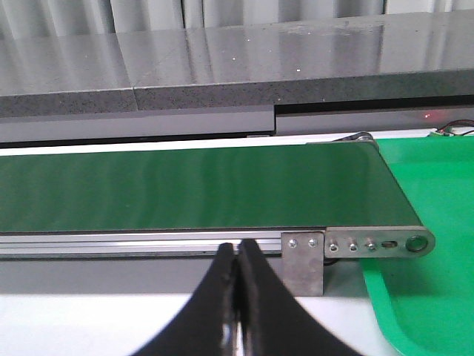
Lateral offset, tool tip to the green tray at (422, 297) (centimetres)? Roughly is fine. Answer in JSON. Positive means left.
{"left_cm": -15}
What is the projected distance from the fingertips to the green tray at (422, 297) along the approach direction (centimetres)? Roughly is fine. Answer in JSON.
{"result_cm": 15}
